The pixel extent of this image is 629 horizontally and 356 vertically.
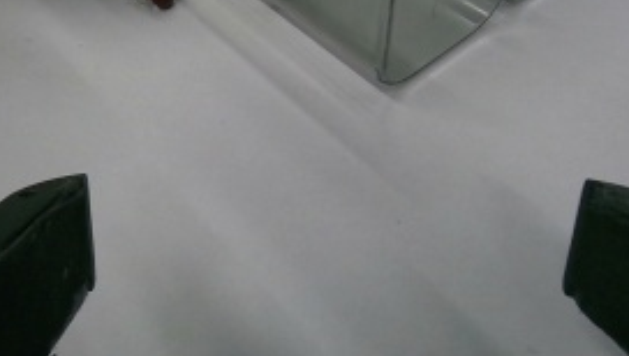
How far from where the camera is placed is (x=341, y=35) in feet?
0.533

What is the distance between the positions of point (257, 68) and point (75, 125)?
6.4 centimetres

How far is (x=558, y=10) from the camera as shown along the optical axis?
182 millimetres

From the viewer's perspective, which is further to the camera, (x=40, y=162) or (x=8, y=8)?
(x=8, y=8)

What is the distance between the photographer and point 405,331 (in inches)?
4.78

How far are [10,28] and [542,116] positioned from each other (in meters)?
0.197

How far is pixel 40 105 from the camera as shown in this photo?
0.165 m

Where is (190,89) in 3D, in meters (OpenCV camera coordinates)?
(-0.042, -0.030, 0.166)

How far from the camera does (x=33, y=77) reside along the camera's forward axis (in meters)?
0.173

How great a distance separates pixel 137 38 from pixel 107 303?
0.102 meters

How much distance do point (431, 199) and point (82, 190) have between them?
3.69 inches

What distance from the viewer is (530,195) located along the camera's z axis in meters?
0.141

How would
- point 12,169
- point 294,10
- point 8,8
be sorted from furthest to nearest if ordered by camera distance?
point 8,8
point 294,10
point 12,169

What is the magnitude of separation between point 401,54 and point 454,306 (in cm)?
7.3

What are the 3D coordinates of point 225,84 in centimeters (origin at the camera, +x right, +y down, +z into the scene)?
(-3.0, -3.2, 16.7)

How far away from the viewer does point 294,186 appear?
0.473ft

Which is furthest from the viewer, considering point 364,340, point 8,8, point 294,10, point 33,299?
point 8,8

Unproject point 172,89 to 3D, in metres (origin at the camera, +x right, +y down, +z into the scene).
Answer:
(-0.048, -0.030, 0.167)

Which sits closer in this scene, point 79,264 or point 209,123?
point 79,264

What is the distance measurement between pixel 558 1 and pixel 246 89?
0.118 meters

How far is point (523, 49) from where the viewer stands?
17.2 cm

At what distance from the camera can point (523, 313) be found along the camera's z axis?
0.123 meters
